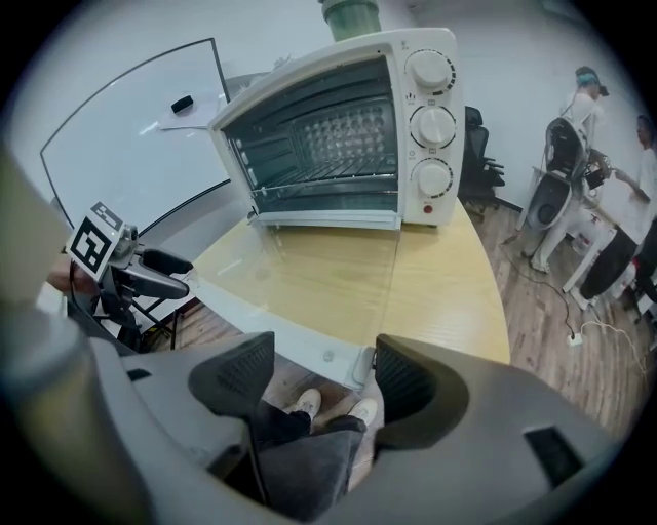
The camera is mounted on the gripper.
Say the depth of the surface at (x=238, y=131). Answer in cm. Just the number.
25.4

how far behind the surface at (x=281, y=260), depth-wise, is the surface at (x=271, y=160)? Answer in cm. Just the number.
10.8

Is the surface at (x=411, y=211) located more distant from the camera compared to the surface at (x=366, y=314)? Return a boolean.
true

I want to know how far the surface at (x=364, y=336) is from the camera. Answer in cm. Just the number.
13.9

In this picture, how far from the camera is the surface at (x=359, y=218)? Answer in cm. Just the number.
24.6

